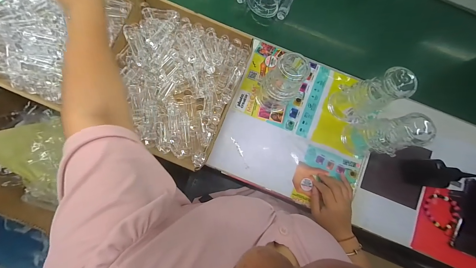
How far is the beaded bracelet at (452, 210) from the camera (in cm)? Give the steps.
Endpoints: (441, 194), (441, 230)
Physical size: about 8.0 cm
Size in pixels = 230 - 194 = 36 px
Focal length: about 210 px
Depth = focal length * physical size / size in pixels = 210 * 8.0 / 36 = 46.7 cm
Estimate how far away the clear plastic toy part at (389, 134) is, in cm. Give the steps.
Endpoints: (343, 143), (436, 129)
Physical size: about 18.5 cm
Size in pixels = sqrt((436 - 343)^2 + (143 - 129)^2) = 94 px
Depth = focal length * physical size / size in pixels = 210 * 18.5 / 94 = 41.3 cm
